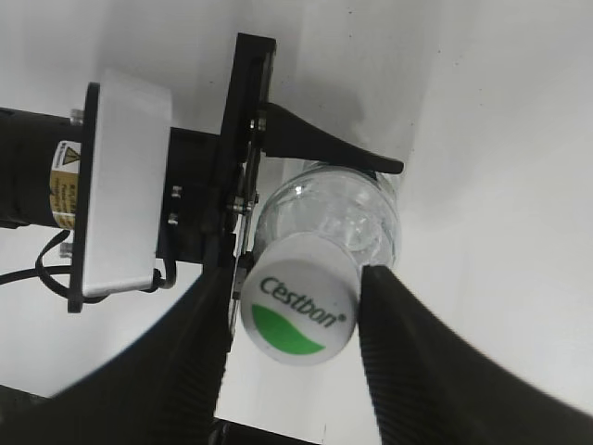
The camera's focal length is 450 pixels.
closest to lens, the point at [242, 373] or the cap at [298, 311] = The cap at [298, 311]
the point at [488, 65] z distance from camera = 25.5 centimetres
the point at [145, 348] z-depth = 8.1 centimetres
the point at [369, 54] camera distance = 26.6 centimetres
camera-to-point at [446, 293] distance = 29.5 centimetres
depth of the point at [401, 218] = 28.8 centimetres
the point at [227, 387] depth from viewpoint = 35.2 centimetres
